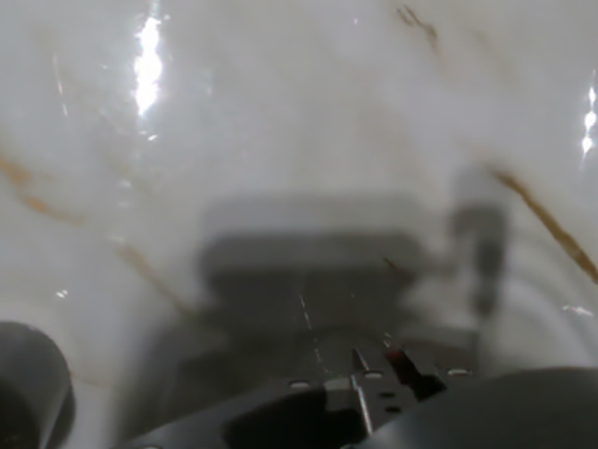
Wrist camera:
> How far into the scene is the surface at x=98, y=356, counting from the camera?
30.9 cm
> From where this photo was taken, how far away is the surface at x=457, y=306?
33.4 cm
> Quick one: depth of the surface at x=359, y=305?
32.6 cm
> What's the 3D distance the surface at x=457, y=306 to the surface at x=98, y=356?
16.6 cm
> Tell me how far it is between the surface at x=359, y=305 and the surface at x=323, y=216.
4.5 cm
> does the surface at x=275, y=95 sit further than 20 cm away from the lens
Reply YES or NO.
YES
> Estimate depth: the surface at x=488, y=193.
33.1 cm
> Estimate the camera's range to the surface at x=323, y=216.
31.9 cm
